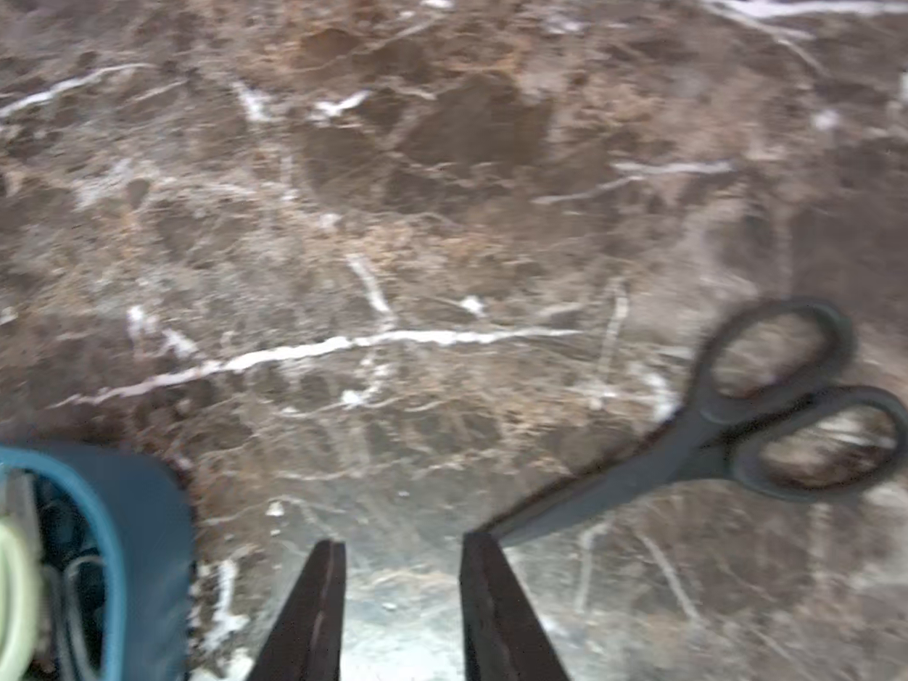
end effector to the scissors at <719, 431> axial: 91 mm
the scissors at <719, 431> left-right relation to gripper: Right
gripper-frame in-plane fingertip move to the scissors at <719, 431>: Right: 131 mm and down: 48 mm
